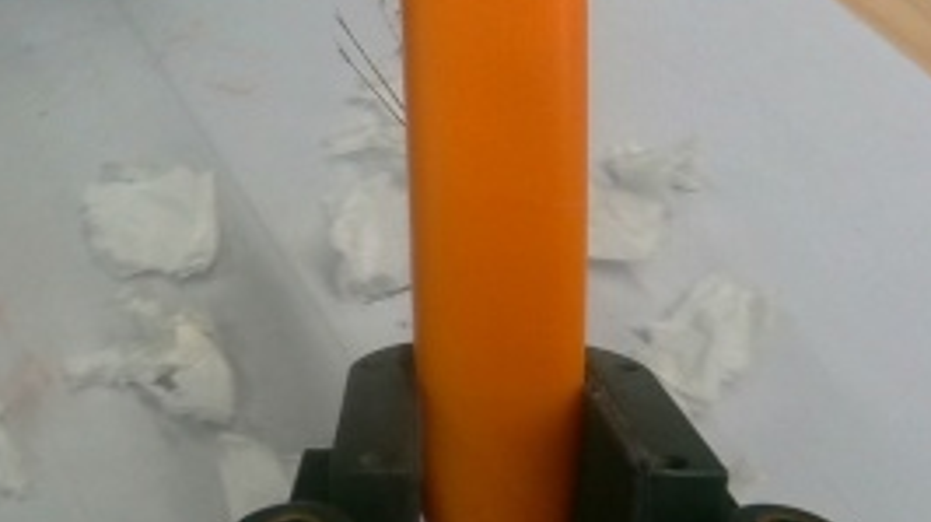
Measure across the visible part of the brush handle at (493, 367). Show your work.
Real span ≈ 2.0 cm
Edges: (418, 367), (582, 367)
Span in pixels = 582 - 418 = 164 px
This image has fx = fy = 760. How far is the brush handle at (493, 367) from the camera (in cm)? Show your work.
Distance from the camera = focal length × real span / span in pixels = 760 × 2.0 / 164 = 9.3 cm
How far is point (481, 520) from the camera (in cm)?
9.4
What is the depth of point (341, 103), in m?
0.307
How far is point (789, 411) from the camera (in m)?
0.253
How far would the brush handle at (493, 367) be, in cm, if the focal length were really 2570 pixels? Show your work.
Distance from the camera = focal length × real span / span in pixels = 2570 × 2.0 / 164 = 31.3 cm
